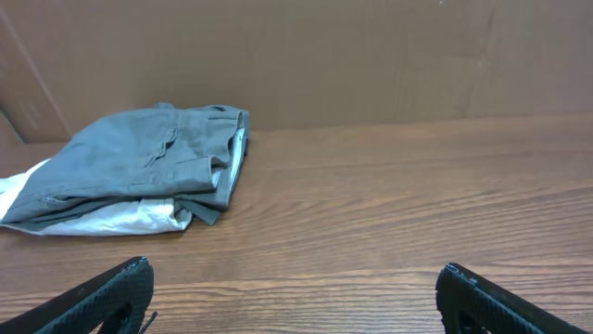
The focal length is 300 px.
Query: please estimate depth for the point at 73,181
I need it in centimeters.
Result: about 34.8cm
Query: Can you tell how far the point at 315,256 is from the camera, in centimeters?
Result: about 32.2cm
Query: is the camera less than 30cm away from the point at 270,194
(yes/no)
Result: no
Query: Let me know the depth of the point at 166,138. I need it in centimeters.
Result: about 46.7cm
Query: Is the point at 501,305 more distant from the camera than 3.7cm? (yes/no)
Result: yes
